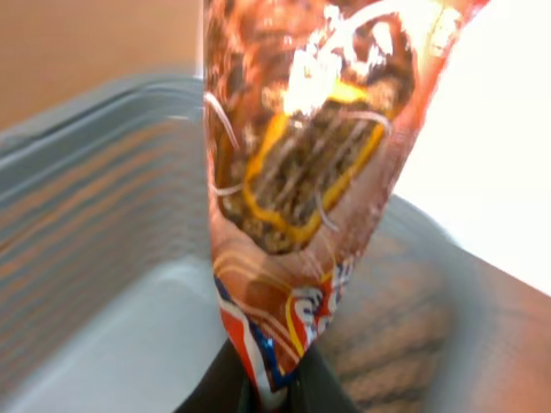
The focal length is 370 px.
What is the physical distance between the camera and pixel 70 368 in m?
0.37

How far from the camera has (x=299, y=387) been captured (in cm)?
6.2

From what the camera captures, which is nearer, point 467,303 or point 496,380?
point 496,380

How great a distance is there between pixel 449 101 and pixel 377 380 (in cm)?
37.6

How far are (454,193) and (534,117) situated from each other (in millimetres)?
156

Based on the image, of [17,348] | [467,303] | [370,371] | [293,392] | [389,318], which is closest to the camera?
[293,392]

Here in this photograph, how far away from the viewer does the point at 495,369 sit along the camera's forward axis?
0.51m

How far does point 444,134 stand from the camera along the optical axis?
538mm

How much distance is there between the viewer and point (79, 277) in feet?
1.33

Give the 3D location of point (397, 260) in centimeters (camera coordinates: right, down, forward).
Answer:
(18.9, 8.4, 58.2)

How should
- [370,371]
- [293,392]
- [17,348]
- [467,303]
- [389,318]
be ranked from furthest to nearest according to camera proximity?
[467,303]
[389,318]
[370,371]
[17,348]
[293,392]

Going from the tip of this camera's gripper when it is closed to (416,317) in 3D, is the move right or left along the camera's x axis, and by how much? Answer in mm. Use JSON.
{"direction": "right", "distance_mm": 201}

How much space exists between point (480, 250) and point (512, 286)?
70 millimetres

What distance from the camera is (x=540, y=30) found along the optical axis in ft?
1.36

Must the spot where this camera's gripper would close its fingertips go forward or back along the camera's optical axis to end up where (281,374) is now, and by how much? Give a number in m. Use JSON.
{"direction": "back", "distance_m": 0.029}

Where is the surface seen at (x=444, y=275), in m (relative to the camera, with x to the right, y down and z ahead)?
(0.263, 0.108, 0.585)

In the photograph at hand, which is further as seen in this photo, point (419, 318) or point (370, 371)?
point (419, 318)

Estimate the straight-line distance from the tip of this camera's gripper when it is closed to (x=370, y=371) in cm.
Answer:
42.9

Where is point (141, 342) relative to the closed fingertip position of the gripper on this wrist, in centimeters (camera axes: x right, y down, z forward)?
(-14.2, 11.4, 30.5)

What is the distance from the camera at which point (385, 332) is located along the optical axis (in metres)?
0.51

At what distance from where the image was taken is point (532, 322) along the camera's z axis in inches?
22.25

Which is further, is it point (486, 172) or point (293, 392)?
point (486, 172)

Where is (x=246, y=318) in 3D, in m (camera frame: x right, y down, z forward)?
(-0.005, 0.020, 0.067)

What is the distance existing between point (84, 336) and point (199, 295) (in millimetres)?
132

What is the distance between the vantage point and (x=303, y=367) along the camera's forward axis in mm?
67

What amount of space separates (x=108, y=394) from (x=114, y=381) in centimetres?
1.2

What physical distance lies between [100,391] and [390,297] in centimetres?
38.6
